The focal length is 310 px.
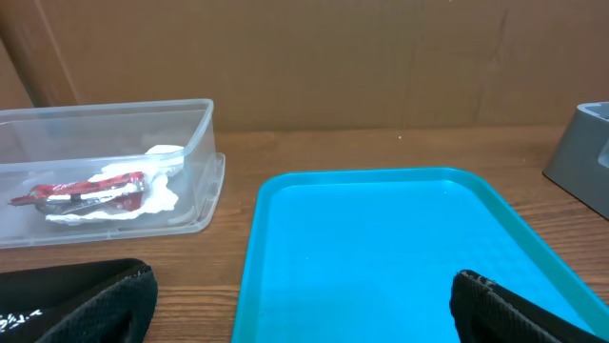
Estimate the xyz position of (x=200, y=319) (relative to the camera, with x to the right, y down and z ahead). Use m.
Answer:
(-0.091, 0.126, 0.264)

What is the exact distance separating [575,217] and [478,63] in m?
0.31

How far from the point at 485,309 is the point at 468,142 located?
1.758ft

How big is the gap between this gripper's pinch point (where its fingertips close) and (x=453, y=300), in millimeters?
48

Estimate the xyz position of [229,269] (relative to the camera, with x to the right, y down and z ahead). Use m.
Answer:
(-0.077, 0.098, 0.313)

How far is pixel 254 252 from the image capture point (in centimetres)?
31.6

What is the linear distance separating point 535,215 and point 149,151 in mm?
532

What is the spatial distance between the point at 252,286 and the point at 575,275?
0.29m

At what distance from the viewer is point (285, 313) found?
0.27 meters

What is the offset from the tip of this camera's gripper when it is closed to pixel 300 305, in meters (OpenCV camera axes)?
(-0.004, 0.084, 0.179)

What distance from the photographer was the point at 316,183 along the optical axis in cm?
43.7

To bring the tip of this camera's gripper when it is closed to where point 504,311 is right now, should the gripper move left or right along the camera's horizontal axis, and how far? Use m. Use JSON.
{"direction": "right", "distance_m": 0.047}

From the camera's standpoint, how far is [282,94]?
0.57m

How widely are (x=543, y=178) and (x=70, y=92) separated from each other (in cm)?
80.6

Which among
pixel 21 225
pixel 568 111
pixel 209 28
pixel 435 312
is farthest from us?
pixel 568 111

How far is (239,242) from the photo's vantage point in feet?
1.13

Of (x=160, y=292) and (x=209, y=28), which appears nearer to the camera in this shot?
(x=160, y=292)

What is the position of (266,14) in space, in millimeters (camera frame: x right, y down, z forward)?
(-63, -255, 498)

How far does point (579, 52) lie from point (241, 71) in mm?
599

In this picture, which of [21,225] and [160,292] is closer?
[160,292]

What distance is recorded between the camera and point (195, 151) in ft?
1.11

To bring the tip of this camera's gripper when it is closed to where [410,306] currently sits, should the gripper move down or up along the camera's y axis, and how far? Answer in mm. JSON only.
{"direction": "down", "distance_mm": 84}

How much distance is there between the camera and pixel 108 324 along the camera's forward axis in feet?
0.24

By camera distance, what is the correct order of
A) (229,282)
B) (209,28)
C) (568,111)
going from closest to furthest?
1. (229,282)
2. (209,28)
3. (568,111)

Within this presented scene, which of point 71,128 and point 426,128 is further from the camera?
point 426,128

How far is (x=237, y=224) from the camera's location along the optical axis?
1.225 feet

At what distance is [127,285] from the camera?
80 mm
